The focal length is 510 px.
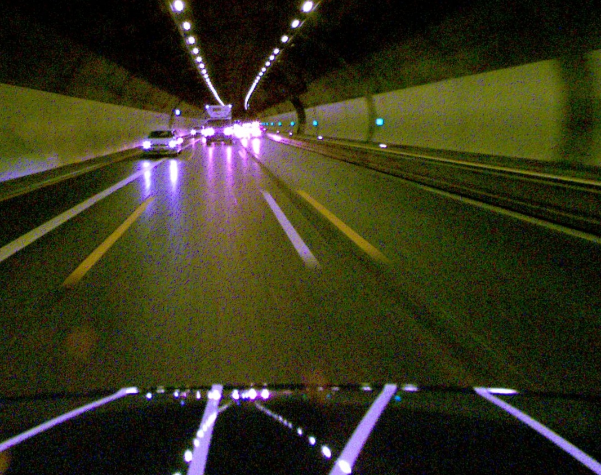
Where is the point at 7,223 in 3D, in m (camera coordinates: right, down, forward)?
(-5.31, -0.18, 8.70)

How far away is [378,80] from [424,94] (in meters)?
6.04

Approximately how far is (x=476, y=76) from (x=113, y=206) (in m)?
15.3

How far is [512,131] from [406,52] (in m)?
7.64

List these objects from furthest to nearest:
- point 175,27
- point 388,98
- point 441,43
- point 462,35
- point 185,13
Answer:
point 388,98 → point 175,27 → point 185,13 → point 441,43 → point 462,35

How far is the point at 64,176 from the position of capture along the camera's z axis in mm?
16367

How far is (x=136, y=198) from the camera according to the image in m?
11.6

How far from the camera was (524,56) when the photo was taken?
16.7m

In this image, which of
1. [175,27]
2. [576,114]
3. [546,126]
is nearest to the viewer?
[576,114]

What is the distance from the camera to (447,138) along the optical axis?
23493 millimetres

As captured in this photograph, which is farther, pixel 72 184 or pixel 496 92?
pixel 496 92

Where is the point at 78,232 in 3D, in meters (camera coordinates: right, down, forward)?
(-3.63, -0.03, 8.03)

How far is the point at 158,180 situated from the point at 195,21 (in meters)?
15.4

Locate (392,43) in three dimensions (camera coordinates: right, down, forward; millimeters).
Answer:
(4355, -9262, 24277)

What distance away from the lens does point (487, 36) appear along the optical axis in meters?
17.5

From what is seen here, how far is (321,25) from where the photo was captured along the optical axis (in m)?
27.9

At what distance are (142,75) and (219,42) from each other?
8.32 m

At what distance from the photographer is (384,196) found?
465 inches

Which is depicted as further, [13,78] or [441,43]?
[441,43]

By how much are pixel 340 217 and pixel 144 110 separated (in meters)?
34.7

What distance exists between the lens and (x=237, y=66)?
55.2 metres

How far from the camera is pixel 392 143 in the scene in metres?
30.3

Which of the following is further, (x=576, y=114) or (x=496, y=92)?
(x=496, y=92)
